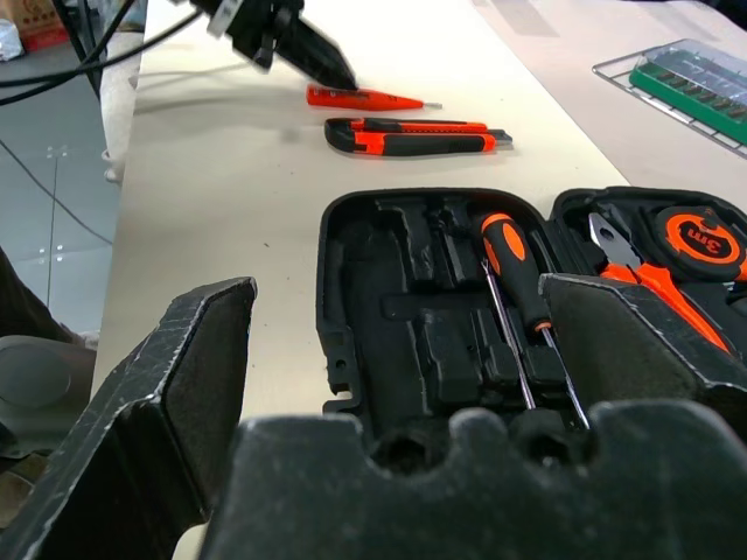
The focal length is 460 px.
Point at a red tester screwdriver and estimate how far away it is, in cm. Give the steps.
Pixel: (367, 99)
Edges: (306, 95), (442, 106)
Apparent span = √((442 - 306)² + (106 - 95)²) = 136 px
Actual span ≈ 12.6 cm
Depth = focal length · actual span / apparent span = 460 · 12.6 / 136 = 42.6 cm
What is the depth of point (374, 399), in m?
0.216
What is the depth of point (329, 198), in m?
0.325
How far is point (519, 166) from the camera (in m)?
0.372
